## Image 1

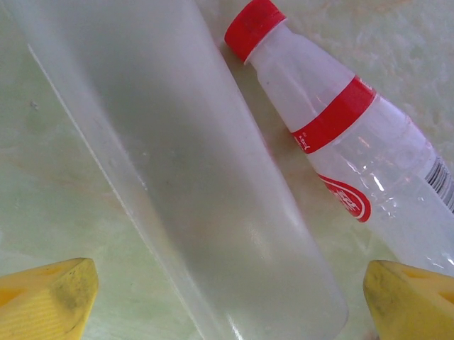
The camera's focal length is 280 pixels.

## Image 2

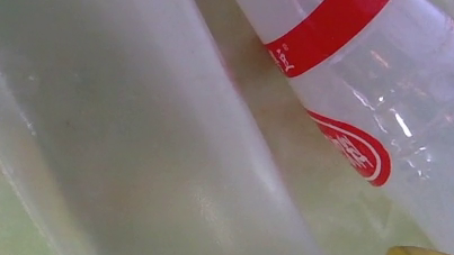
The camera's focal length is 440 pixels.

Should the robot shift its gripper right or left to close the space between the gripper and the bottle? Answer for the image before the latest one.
Right.
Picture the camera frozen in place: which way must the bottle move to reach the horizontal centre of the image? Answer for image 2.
Left.
